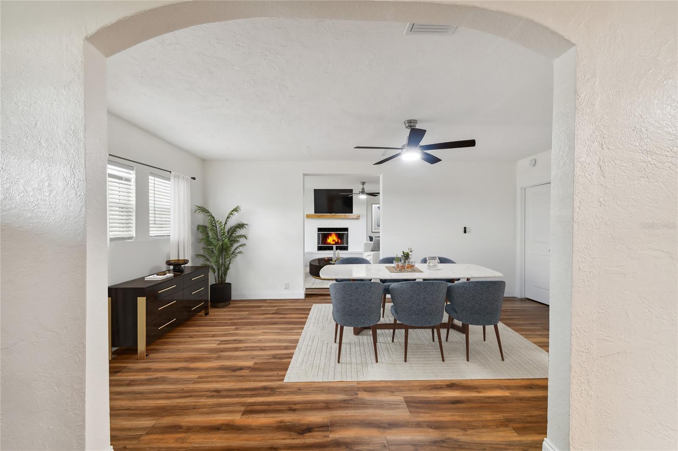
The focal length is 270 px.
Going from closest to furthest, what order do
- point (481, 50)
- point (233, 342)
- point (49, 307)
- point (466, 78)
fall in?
point (49, 307)
point (481, 50)
point (466, 78)
point (233, 342)

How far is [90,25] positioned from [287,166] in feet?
13.2

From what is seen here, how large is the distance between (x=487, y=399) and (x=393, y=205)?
3.50m

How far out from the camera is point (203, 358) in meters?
2.80

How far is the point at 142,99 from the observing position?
2.55 m

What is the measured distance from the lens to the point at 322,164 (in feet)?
16.8

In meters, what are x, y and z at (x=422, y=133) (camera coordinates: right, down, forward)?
(0.81, -0.88, 2.64)

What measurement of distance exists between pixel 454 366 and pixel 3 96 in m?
3.46

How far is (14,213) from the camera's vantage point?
1.08m

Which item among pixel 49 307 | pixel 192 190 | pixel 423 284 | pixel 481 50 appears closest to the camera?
pixel 49 307

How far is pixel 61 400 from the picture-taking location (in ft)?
3.55

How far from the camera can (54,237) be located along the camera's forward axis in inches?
42.5

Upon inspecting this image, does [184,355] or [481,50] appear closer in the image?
[481,50]

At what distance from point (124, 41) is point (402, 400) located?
2753 millimetres

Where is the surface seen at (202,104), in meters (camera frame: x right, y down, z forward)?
(-1.33, -1.18, 2.66)

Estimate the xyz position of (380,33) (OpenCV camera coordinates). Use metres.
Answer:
(0.25, -1.16, 1.65)

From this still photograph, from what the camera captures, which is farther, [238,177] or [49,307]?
[238,177]

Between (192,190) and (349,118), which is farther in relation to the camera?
(192,190)

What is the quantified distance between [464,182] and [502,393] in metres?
3.80

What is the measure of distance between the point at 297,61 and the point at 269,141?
6.75 ft

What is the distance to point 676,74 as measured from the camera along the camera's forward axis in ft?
3.67

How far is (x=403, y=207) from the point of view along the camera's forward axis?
518 cm

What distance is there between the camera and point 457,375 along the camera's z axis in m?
2.48
